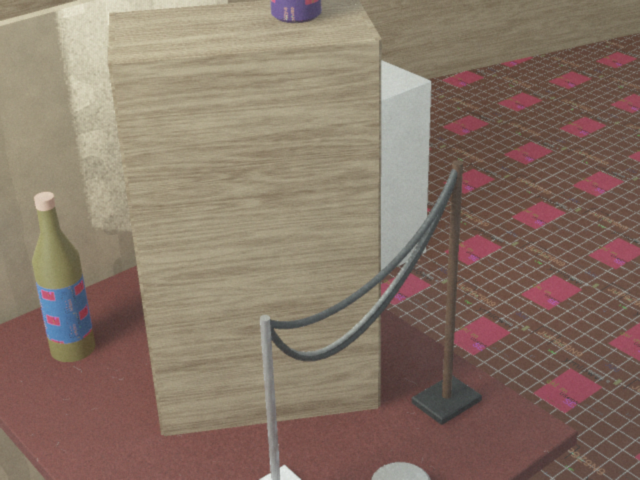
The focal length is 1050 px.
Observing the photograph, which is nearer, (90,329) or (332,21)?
(332,21)

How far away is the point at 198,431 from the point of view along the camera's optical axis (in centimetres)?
162.7

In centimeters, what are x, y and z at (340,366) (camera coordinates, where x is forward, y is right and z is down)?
(160.5, 3.1, 19.3)

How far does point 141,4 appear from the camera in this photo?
6.000ft

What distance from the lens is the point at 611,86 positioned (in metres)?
4.23

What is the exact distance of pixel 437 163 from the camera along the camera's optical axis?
12.189 feet

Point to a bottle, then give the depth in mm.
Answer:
(61, 287), 1703 mm

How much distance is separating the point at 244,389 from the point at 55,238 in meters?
0.39

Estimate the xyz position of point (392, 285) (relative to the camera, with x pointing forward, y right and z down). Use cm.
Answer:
(145.6, 10.0, 6.3)

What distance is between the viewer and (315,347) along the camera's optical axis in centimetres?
157.8

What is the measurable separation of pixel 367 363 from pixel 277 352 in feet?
0.47

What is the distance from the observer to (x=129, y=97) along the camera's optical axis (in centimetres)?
132.2

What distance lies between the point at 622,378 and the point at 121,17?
5.808ft

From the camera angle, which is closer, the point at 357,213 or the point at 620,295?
the point at 357,213

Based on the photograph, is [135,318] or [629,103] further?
[629,103]

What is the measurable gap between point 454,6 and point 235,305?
117.02 inches

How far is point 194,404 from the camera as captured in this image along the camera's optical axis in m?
1.60

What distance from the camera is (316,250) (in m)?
1.49
